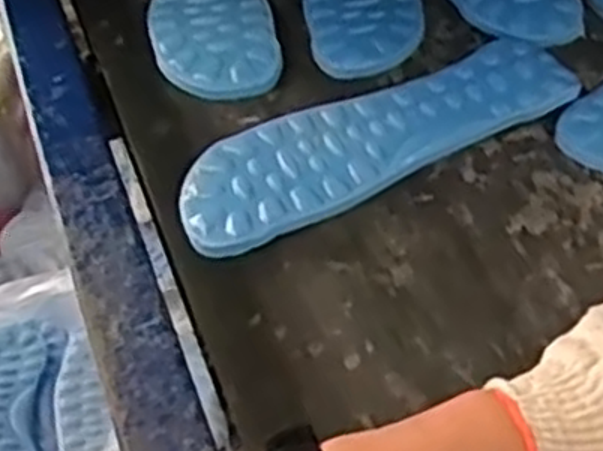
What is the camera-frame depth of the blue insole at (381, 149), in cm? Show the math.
Edge pixels: (179, 219), (560, 63)
Actual size parallel to the image plane: about 25.2 cm
Apparent size = sqrt((560 - 179)^2 + (219 - 63)^2) = 412 px
Focal length: about 960 px
Depth = focal length * actual size / apparent size = 960 * 25.2 / 412 = 58.7 cm
